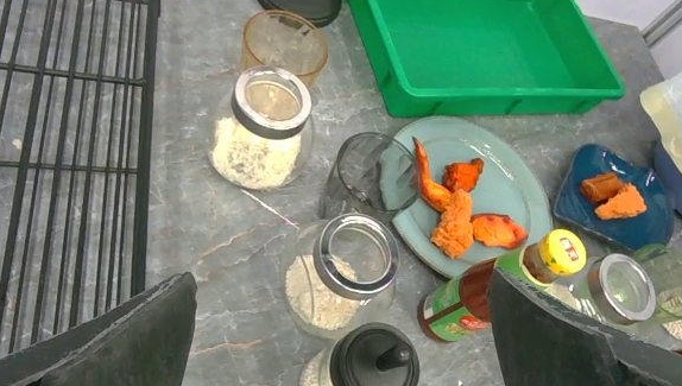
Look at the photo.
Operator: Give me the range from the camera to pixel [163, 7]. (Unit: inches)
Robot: 23.2
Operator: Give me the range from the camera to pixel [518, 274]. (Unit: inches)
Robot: 15.0
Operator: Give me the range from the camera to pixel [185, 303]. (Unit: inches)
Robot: 5.4
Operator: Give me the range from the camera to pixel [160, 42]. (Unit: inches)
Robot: 22.2
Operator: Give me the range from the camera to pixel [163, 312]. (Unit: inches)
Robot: 4.7
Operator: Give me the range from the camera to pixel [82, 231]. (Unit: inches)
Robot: 17.1
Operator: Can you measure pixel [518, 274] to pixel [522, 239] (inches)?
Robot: 8.2
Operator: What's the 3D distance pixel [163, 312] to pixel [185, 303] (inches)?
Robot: 0.7
